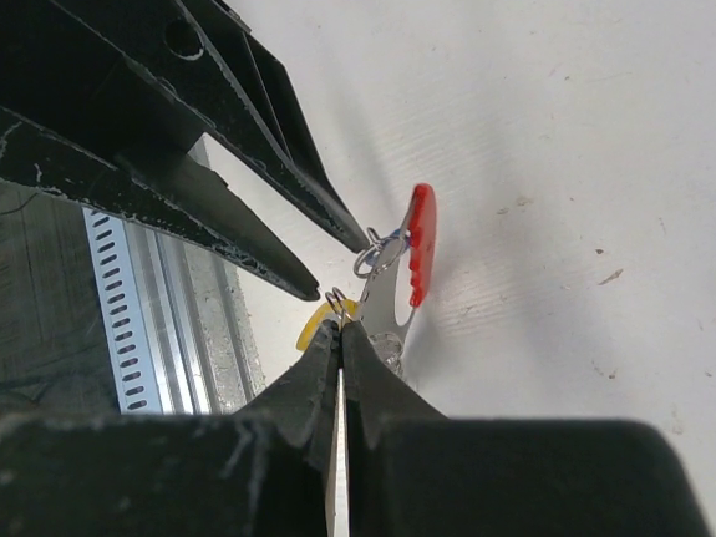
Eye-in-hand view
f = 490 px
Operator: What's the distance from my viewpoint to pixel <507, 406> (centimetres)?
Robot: 29.2 centimetres
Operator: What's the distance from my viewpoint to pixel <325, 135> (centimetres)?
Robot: 34.7 centimetres
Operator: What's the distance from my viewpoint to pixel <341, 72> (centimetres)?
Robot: 34.9 centimetres
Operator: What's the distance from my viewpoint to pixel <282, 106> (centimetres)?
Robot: 17.1 centimetres
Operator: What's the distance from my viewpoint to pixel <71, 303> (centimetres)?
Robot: 135.7 centimetres
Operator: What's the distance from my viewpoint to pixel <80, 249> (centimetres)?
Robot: 136.6 centimetres
